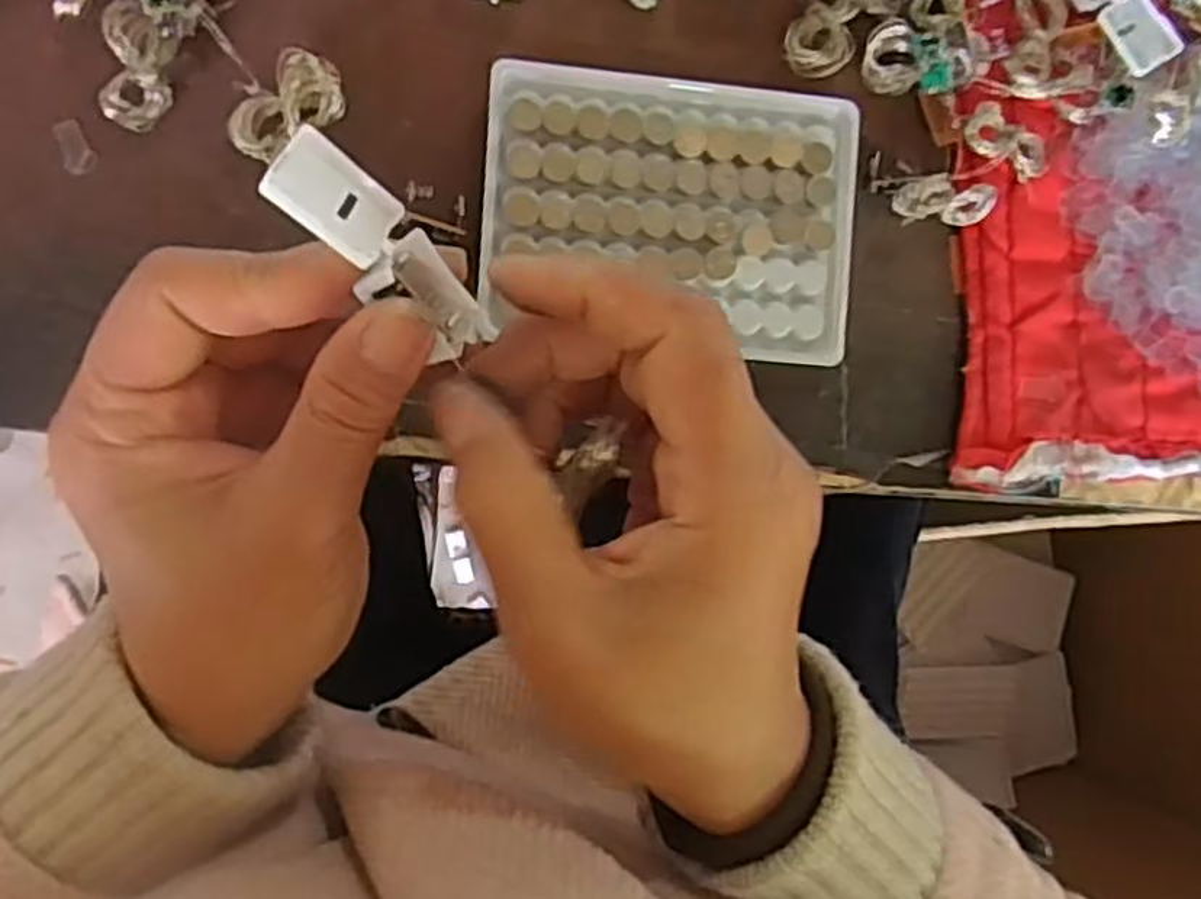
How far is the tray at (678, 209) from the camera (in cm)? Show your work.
Edge pixels: (484, 192), (853, 237)
True size ≈ 12.9 cm
Apparent size = √((853 − 484)² + (237 − 192)²) = 372 px
Focal length ≈ 980 px
Depth = focal length × true size ÷ apparent size = 980 × 12.9 ÷ 372 = 34.0 cm
